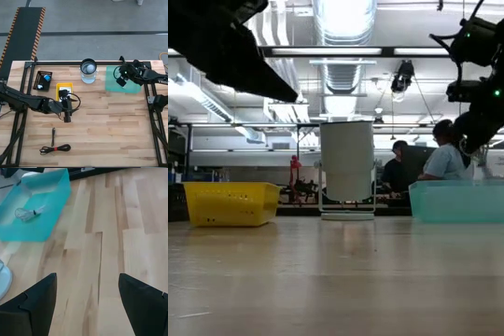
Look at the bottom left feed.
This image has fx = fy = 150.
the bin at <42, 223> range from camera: 0.355 metres.
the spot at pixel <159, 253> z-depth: 0.281 metres.
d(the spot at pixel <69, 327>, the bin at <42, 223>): 0.233 metres.
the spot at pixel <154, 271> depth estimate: 0.263 metres.
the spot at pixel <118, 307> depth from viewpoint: 0.240 metres.
